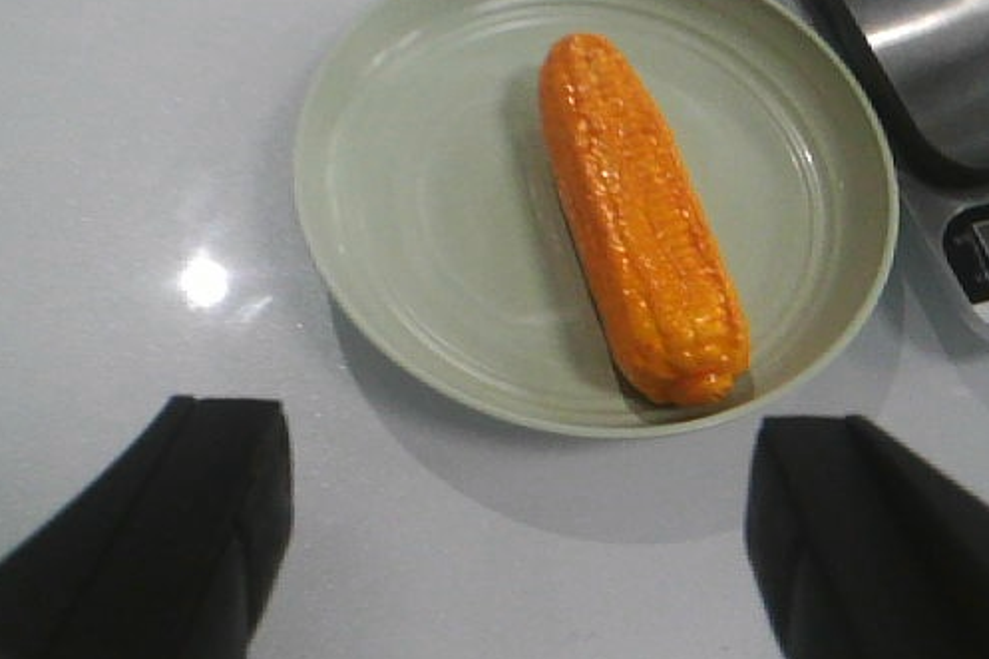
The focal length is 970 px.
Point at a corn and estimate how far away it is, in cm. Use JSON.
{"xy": [667, 299], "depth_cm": 27.8}
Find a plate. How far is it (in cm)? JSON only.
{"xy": [428, 204], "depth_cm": 33.0}
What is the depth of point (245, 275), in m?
0.32
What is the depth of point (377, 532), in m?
0.28
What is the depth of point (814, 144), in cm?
34.6
